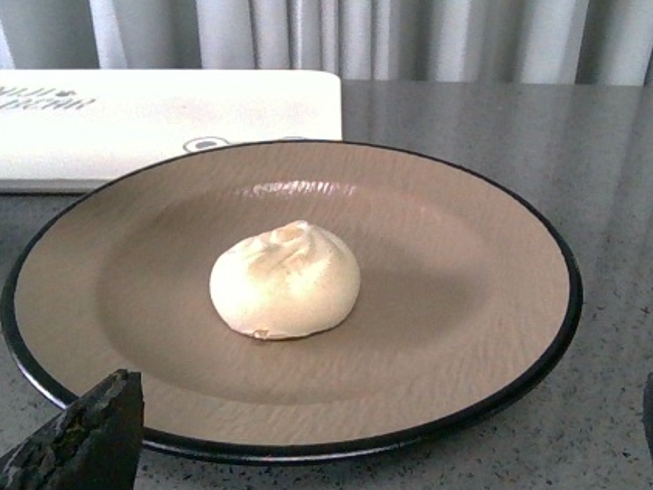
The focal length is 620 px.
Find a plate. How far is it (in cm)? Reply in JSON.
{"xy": [464, 317], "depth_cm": 24.7}
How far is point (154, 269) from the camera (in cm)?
28.4
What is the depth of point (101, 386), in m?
0.09
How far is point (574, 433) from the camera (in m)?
0.23
